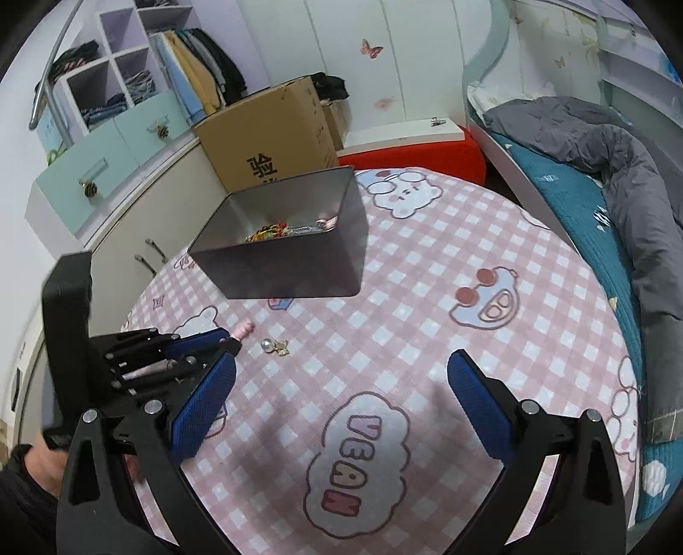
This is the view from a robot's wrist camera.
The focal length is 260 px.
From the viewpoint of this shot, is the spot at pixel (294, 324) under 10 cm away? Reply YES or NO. NO
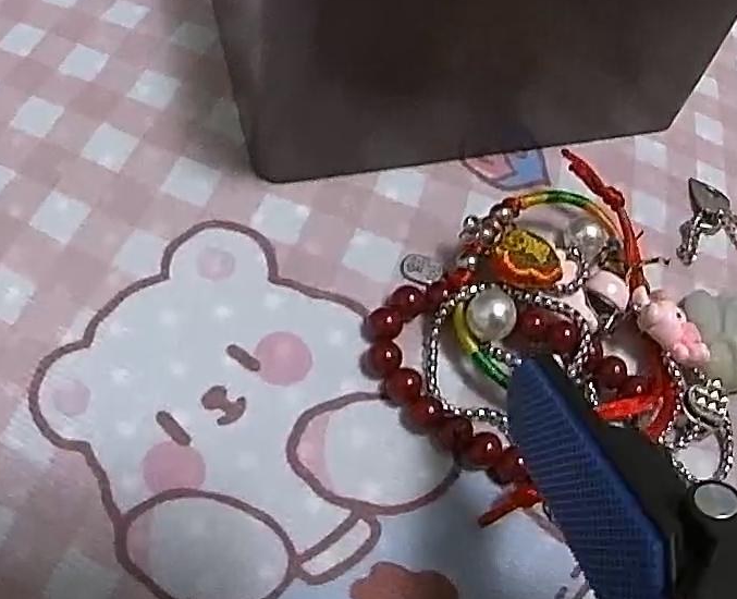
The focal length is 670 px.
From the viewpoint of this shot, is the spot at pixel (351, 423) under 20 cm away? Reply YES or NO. YES
